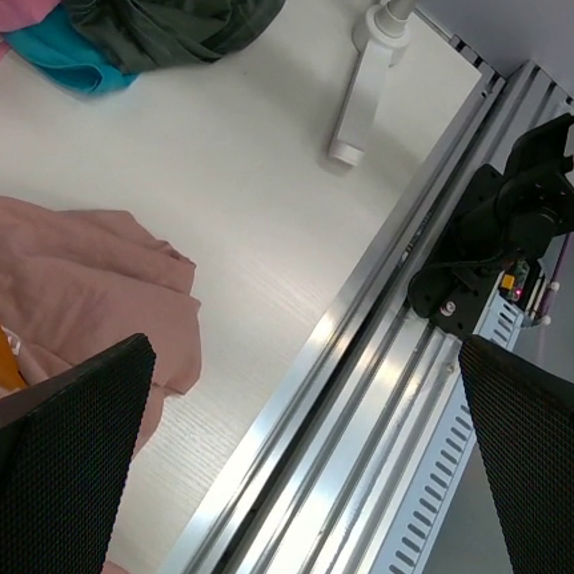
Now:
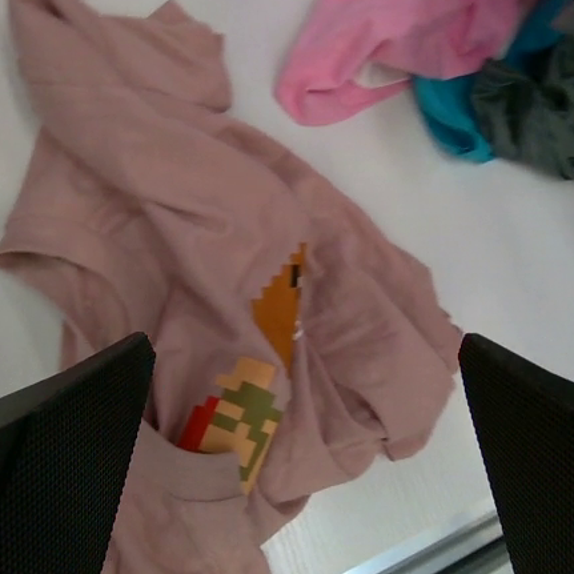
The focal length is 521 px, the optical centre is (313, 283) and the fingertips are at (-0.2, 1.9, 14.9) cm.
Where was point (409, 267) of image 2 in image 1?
[94, 223]
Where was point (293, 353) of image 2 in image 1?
[22, 367]
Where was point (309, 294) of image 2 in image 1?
[12, 305]
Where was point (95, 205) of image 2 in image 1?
out of view
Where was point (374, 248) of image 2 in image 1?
[49, 226]
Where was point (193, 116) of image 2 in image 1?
out of view
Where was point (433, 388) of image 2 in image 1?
[174, 316]
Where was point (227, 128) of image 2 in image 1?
out of view
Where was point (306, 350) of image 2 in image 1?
[36, 356]
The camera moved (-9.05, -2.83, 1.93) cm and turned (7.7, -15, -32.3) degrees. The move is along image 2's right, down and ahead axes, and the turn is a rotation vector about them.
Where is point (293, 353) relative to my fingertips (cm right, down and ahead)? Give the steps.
In image 1: (22, 367)
Lens distortion: small
Without the rotation = (22, 367) rotated by (-7.7, 15, 32.3) degrees = (156, 305)
Disparity in x = 156 − 293 = -137 px
Pixels from centre = 156 − 313 = -157 px
Depth = (focal length × move right − pixels from centre × move ahead) / disparity = (521 × (-9.05) − (-157) × 1.93) / (-137) = (-4715.05 − (-303.01)) / (-137) = -4412.04 / (-137) = 32.2 cm
Right of the camera = (x − centre x) × depth / focal length = (293 − 313) × 32.2 / 521 = -1.2 cm
Down from the camera = (y − centre y) × depth / focal length = (353 − 283) × 32.2 / 521 = 4.3 cm
Offset = (right, down, depth) − fingertips = (-1.2, 4.3, 32.2) − (-0.2, 1.9, 14.9) = (-1.0, 2.4, 17.3) cm
Between the fingers? no
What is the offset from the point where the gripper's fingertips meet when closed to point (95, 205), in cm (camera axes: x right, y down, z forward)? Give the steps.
In image 1: out of view, so can't triangulate
Estimated depth ≈ 29.5 cm
Right of the camera ≈ -12.5 cm
Down from the camera ≈ -4.4 cm
Offset = (right, down, depth) − fingertips = (-12.5, -4.4, 29.5) − (-0.2, 1.9, 14.9) = (-12.3, -6.3, 14.6) cm
Between the fingers? no
